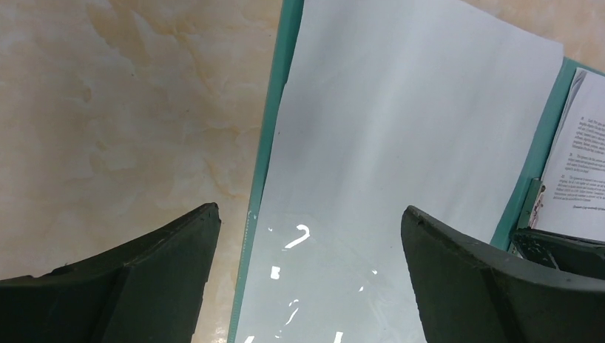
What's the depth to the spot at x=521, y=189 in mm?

From the viewpoint of this photo, the spot at x=521, y=189 is 290 millimeters away.

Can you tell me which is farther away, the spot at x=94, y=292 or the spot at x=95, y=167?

Ranking the spot at x=94, y=292 and the spot at x=95, y=167 by depth, the farther comes out as the spot at x=95, y=167.

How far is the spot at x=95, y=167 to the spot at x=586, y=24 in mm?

The straight-line distance between the spot at x=95, y=167 and the spot at x=586, y=24 is 378 millimeters.

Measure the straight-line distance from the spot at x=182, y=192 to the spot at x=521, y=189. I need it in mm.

The actual distance between the spot at x=182, y=192 and the spot at x=521, y=189 is close to 292 millimeters.

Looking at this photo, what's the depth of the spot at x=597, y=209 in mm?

From the viewpoint of this photo, the spot at x=597, y=209 is 358 millimeters away.

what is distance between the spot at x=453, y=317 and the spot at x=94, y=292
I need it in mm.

Straight-line distance, the spot at x=453, y=317 to the spot at x=94, y=292: 94 millimeters.

